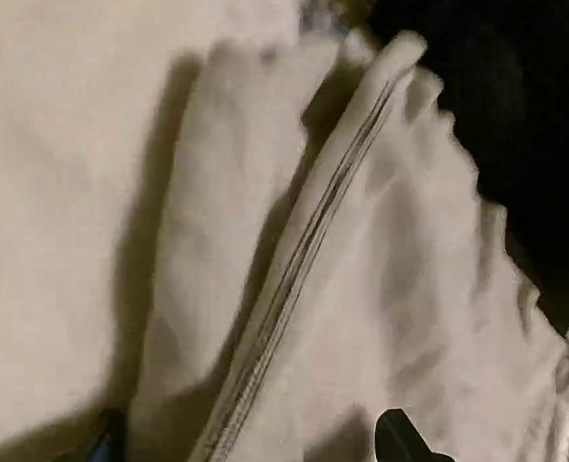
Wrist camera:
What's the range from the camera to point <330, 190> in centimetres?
about 13.4 centimetres
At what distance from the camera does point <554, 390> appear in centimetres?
about 31.1 centimetres
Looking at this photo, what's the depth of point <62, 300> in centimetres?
about 9.4 centimetres
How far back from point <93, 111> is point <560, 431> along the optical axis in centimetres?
about 23.5 centimetres
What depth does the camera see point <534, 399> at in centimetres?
about 27.7 centimetres
